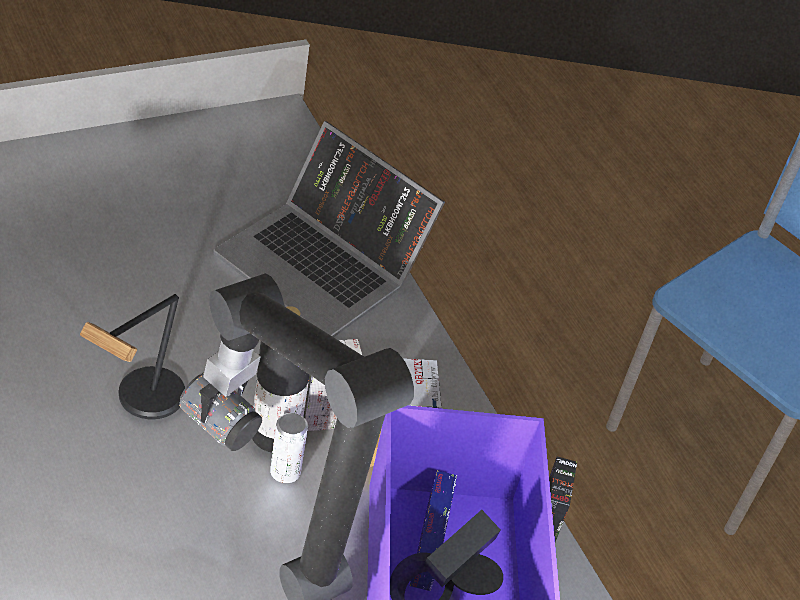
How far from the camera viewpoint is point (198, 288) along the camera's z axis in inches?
104.52

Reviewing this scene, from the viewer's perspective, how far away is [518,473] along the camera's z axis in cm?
235.2

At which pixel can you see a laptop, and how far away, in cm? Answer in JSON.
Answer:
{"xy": [338, 234], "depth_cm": 278.5}

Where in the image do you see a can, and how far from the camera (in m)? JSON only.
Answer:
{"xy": [288, 447], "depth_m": 2.287}

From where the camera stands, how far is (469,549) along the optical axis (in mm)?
2060

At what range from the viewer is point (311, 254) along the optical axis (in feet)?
9.018

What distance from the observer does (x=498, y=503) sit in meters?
2.394

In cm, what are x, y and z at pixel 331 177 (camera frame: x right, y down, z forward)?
(-13.9, -24.8, 277.9)

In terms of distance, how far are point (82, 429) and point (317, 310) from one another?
1.688 ft

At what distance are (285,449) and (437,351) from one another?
454 mm

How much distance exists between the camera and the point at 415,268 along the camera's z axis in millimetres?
3698

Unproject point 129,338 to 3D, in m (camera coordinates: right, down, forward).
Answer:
(-0.501, 0.071, 2.540)

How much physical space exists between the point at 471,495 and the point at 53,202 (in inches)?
41.32

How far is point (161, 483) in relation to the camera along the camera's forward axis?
232.5cm

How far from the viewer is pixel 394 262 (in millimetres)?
2723

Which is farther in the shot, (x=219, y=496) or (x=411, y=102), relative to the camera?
(x=411, y=102)

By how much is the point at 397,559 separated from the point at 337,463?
1.838 ft

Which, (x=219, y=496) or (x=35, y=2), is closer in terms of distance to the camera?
(x=219, y=496)
